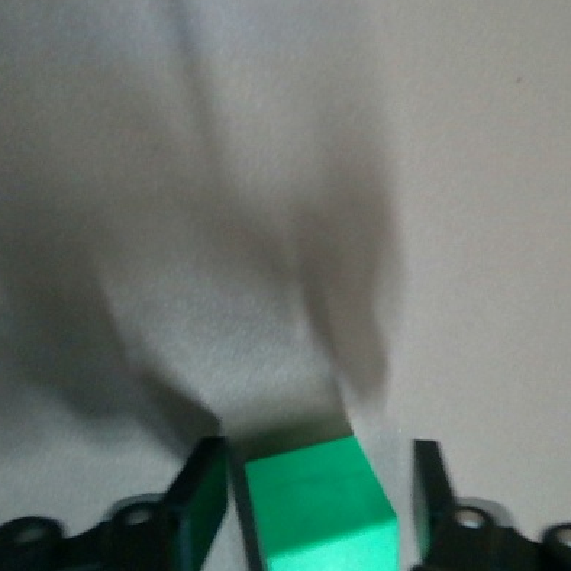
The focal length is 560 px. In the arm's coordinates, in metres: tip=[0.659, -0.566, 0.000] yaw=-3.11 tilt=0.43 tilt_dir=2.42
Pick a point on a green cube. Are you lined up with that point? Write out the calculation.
Green cube: pixel (319, 532)
Where the gripper would land: (319, 492)
Error right in the picture: about -0.007 m
Error up in the picture: about 0.012 m (measured in the arm's xy plane; from this camera angle, the point appears below the landing spot)
Picture right, in the arm's axes = (cos(yaw), sin(yaw)) = (cos(-3.11), sin(-3.11)) = (-1.000, -0.032)
Picture up, in the arm's axes = (-sin(yaw), cos(yaw)) = (0.032, -1.000)
Move = error right * picture right + error up * picture up = -0.007 * (-1.000, -0.032) + 0.012 * (0.032, -1.000) = (0.007, -0.012) m
New position = tip + move = (0.659, -0.566) + (0.007, -0.012) = (0.666, -0.578) m
Distance to move = sqrt(0.007^2 + (-0.012)^2) = 0.014 m
Lined up (within 0.02 m)? 0.014 < 0.02, so yes
